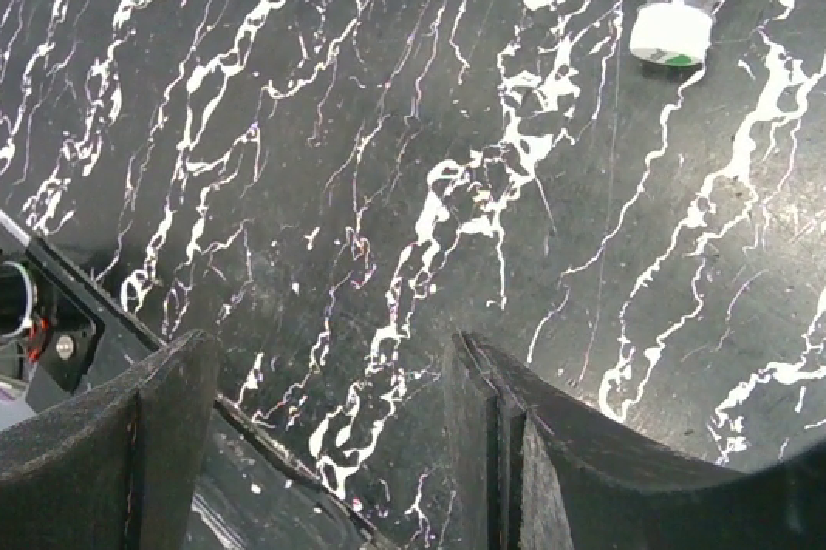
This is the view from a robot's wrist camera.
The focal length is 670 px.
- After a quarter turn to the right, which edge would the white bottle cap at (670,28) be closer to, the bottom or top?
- Bottom.
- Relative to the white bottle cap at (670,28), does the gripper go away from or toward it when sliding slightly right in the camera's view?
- Toward.
